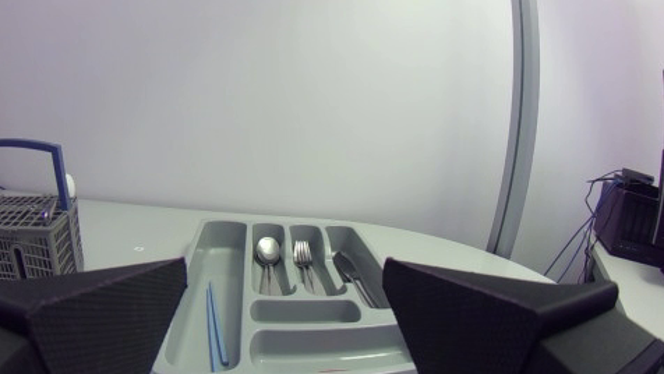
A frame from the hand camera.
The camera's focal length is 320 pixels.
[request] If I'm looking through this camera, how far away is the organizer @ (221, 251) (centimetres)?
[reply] around 53.8 cm
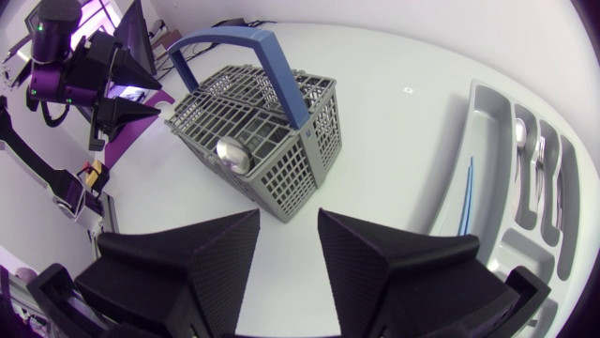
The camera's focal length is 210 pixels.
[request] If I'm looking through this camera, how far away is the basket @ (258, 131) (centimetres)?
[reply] around 20.6 cm
